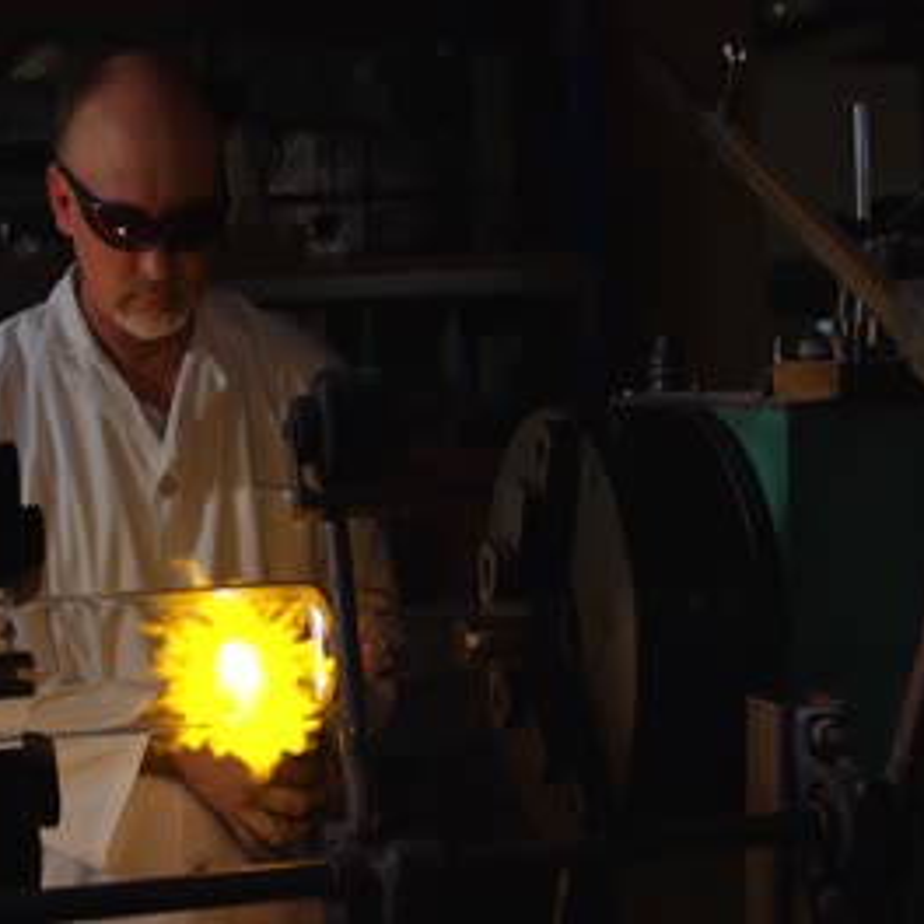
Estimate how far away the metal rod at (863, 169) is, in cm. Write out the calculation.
Edges: (859, 99), (863, 224)
Physical span ≈ 7.3 cm
Span in the image = √((863 - 859)² + (224 - 99)²) = 125 px
Focal length ≈ 1840 px
Distance from the camera = focal length · physical span / span in the image = 1840 · 7.3 / 125 = 107.5 cm
